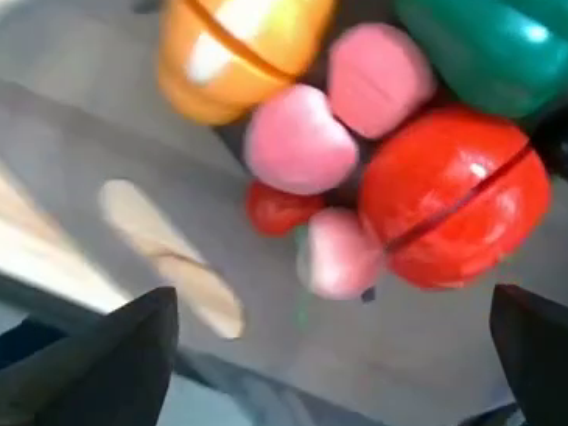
How far is the fingertip position from the red tomato located at (455, 195) in inches? A rough figure will do. Just the number. Answer: 2
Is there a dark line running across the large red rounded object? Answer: Yes, a dark line runs across it.
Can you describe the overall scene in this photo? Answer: Several glossy, brightly coloured objects that look like toy food are gathered on a grey surface, in shades of orange, pink, red and green. A pale tan elongated piece lies apart from them. Dark gripper fingers show at the lower left and right edges, and the picture is somewhat blurry.
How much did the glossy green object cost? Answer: Can't tell from the photo.
